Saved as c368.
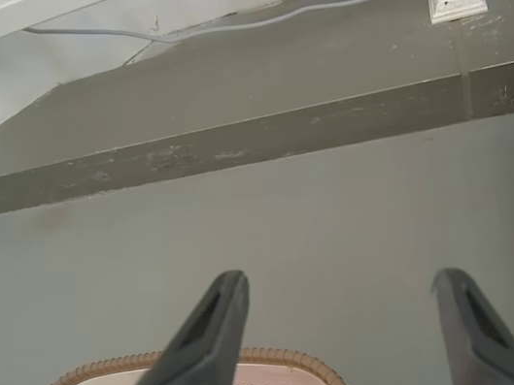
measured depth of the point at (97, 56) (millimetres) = 956
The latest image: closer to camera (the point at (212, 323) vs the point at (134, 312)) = point at (212, 323)
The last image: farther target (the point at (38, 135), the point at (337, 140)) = point at (38, 135)
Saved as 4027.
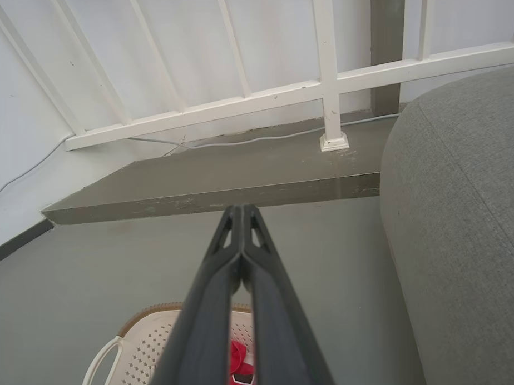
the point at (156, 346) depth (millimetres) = 444
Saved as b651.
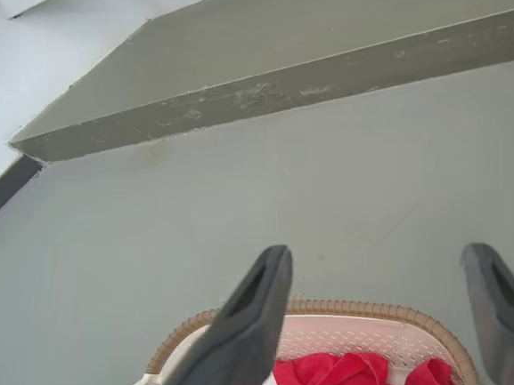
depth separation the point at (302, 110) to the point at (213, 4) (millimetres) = 177
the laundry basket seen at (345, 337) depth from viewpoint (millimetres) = 360
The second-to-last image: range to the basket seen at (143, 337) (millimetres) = 427
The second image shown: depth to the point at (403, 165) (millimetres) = 360
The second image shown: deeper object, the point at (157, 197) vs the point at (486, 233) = point at (157, 197)
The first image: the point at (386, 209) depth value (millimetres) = 537
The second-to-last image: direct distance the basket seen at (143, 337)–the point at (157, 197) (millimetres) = 429
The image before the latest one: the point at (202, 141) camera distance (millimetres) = 1004
